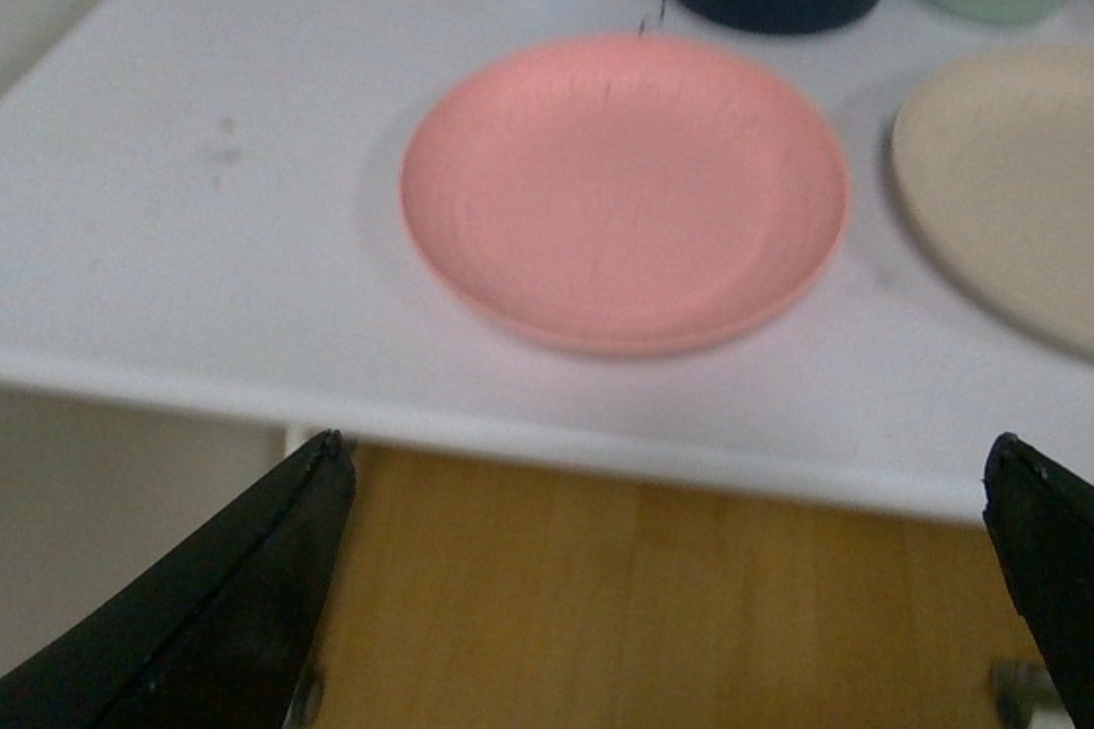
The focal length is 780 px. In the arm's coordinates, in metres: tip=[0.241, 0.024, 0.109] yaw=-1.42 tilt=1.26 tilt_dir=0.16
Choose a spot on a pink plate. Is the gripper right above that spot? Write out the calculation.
Pink plate: pixel (626, 186)
Where the gripper would land: below the picture
Error right in the picture ≈ 0.014 m
Error up in the picture ≈ 0.268 m
Picture right, in the arm's axes = (cos(yaw), sin(yaw)) = (cos(-1.42), sin(-1.42)) = (0.150, -0.989)
Picture up, in the arm's axes = (-sin(yaw), cos(yaw)) = (0.989, 0.150)
Move = error right × picture right + error up × picture up = 0.014 × (0.150, -0.989) + 0.268 × (0.989, 0.150) = (0.267, 0.026) m
New position = tip + move = (0.241, 0.024) + (0.267, 0.026) = (0.508, 0.050) m
Distance to move = √(0.267² + 0.026²) = 0.268 m
Lined up (within 0.02 m)? 0.268 ≥ 0.02, so no
